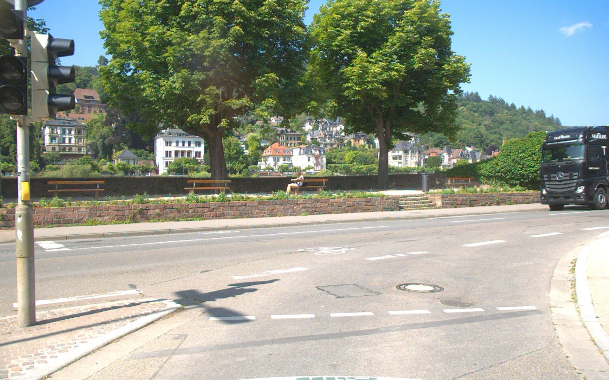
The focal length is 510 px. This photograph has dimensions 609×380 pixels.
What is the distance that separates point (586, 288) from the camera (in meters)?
6.97

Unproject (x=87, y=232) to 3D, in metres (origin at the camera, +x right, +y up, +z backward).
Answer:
(-6.75, -1.34, -15.58)

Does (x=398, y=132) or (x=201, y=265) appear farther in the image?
(x=398, y=132)

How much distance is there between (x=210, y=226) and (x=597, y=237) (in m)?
11.7

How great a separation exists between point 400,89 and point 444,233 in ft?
69.6

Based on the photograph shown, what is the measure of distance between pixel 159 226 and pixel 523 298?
13620 mm

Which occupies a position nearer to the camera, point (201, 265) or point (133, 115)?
point (201, 265)

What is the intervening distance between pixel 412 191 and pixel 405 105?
381 inches

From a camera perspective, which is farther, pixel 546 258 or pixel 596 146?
pixel 596 146

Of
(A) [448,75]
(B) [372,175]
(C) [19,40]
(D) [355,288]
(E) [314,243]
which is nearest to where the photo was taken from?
(C) [19,40]

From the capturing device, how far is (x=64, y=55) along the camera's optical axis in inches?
213

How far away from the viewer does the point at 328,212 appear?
915 inches

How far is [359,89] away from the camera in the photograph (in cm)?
2932

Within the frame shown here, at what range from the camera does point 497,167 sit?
110ft

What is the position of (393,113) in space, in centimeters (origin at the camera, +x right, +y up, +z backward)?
(558, 466, -3410)

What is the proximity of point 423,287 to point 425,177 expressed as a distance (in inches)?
887

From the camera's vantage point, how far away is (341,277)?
8.24 m

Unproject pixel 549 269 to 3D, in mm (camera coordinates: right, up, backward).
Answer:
(4130, -1363, -8796)

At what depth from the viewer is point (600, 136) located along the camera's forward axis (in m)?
24.9

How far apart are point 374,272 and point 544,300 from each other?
2.84 meters

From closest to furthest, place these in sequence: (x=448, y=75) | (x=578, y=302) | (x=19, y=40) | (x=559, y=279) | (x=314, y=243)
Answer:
1. (x=19, y=40)
2. (x=578, y=302)
3. (x=559, y=279)
4. (x=314, y=243)
5. (x=448, y=75)

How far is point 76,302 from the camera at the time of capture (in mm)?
6637

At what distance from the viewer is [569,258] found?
10063 millimetres
